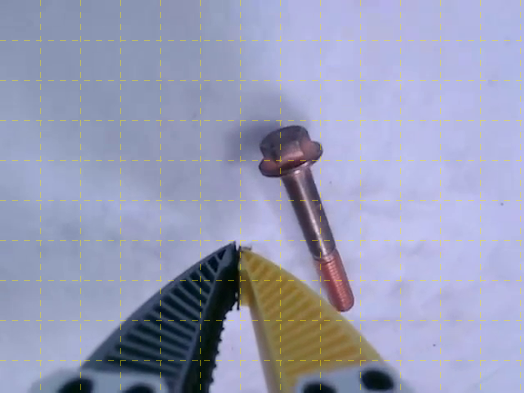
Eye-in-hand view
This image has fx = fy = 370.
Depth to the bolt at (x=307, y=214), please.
0.130 m
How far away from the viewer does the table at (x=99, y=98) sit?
0.117 m
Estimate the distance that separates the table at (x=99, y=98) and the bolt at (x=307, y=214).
0.078 m
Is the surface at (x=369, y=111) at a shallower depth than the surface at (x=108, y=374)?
No
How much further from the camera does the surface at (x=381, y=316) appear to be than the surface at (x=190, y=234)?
0.021 m
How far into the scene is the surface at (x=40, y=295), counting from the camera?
0.139 m
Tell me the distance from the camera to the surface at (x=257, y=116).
0.124 m
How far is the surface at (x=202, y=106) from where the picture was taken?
0.121 m
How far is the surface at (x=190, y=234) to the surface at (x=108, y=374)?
0.065 m
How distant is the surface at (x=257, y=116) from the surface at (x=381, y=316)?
0.099 m
